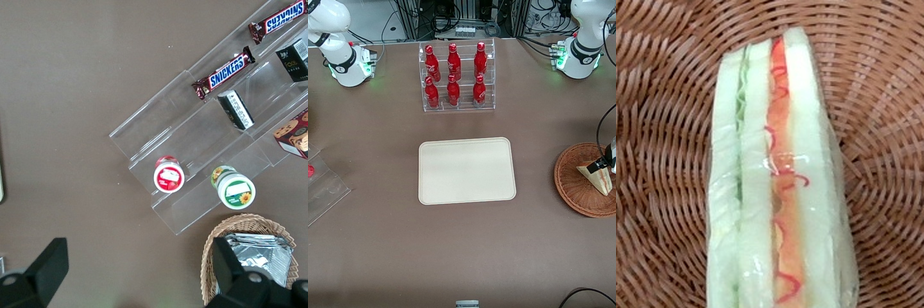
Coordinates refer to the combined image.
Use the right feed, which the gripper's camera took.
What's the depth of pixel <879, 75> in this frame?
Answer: 10.1 inches
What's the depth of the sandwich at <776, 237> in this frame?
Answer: 7.2 inches
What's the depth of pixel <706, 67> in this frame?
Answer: 10.9 inches
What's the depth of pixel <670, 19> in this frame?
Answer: 10.5 inches
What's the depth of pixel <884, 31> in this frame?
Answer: 10.0 inches
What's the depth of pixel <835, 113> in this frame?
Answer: 10.3 inches
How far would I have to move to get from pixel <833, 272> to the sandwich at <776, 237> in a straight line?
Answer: 1.0 inches
